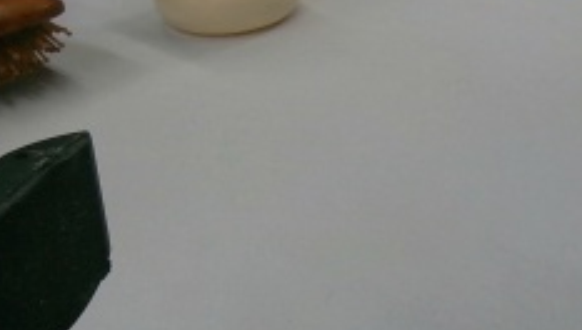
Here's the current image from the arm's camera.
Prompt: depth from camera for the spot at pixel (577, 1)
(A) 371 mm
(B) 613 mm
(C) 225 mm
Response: (A) 371 mm

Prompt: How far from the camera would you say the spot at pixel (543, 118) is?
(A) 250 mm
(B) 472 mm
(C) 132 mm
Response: (A) 250 mm

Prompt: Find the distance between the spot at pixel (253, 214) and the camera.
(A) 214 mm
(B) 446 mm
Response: (A) 214 mm

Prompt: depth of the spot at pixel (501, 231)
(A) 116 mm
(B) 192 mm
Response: (B) 192 mm

